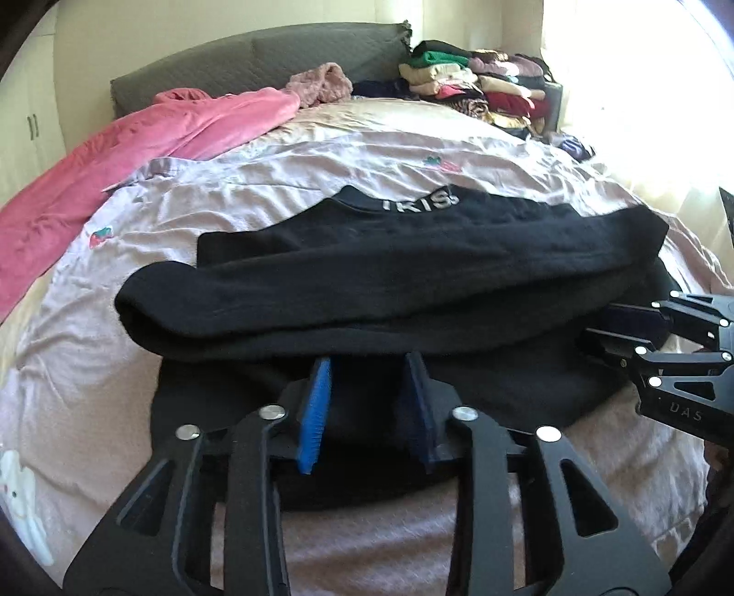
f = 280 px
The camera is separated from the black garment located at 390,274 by 14.2 centimetres.
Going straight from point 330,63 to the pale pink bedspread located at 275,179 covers 153.0 centimetres.
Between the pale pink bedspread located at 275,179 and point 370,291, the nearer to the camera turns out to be point 370,291.
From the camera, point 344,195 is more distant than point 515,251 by 12.2 centimetres.
